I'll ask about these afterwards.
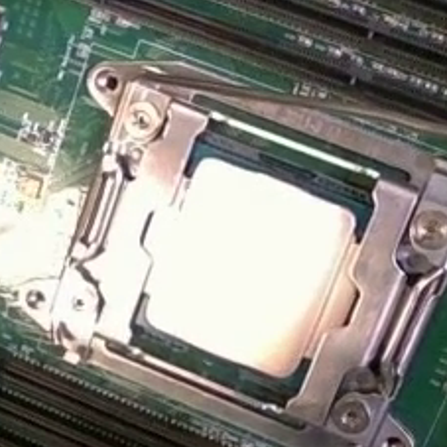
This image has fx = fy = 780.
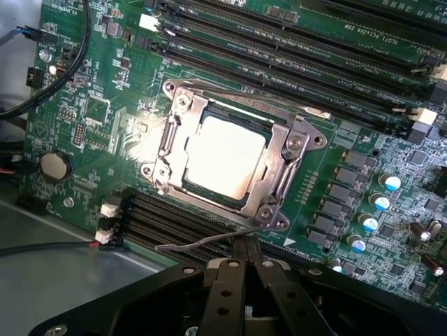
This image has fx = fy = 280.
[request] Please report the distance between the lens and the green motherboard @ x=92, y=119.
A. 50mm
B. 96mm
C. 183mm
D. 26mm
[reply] C
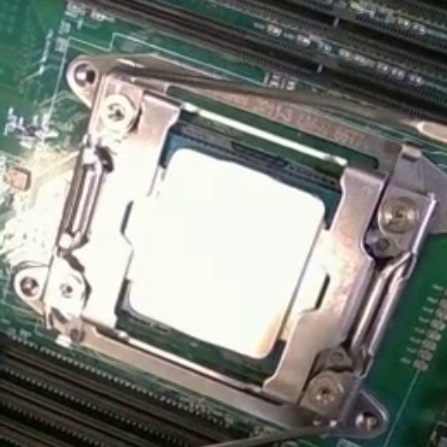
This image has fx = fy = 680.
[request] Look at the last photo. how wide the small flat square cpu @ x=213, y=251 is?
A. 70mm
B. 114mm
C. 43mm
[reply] C
